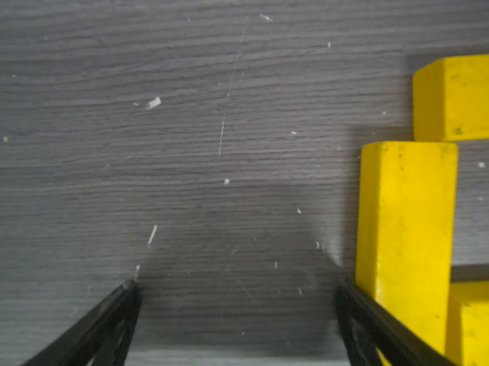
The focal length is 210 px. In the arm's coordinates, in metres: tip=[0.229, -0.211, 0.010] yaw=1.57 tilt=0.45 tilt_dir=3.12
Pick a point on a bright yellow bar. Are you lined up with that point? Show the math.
Bright yellow bar: pixel (467, 89)
Where the gripper would land: (232, 291)
Gap right in the picture ~ 0.089 m
Gap up in the picture ~ 0.082 m
Picture right, in the arm's axes = (cos(yaw), sin(yaw)) = (cos(1.57), sin(1.57)) = (0.001, 1.000)
Picture up, in the arm's axes = (-sin(yaw), cos(yaw)) = (-1.000, 0.001)
Move = gap right * picture right + gap up * picture up = 0.089 * (0.001, 1.000) + 0.082 * (-1.000, 0.001) = (-0.082, 0.089) m
Target = tip + move = (0.229, -0.211) + (-0.082, 0.089) = (0.147, -0.122) m
Length of the move = sqrt((-0.082)**2 + 0.089**2) = 0.121 m
Lined up (within 0.02 m)? 0.121 >= 0.02, so no
